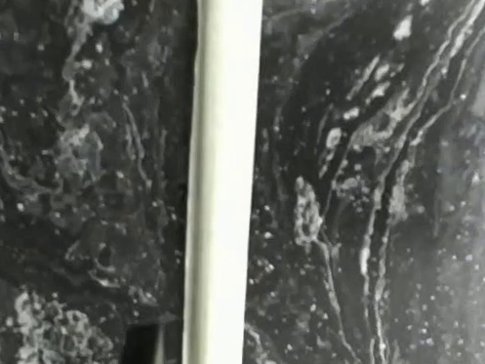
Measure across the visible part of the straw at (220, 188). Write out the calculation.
Real size ≈ 1.8 cm
Opposite edges: (188, 187), (251, 189)
Apparent size = √((251 - 188)² + (189 - 187)²) = 63 px
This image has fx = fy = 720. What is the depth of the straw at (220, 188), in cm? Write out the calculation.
Depth = focal length · real size / apparent size = 720 · 1.8 / 63 = 20.6 cm
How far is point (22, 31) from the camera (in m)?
0.19
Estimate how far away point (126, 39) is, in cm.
19.3
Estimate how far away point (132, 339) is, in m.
0.15
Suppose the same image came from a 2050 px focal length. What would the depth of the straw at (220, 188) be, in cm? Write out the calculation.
Depth = focal length · real size / apparent size = 2050 · 1.8 / 63 = 58.6 cm
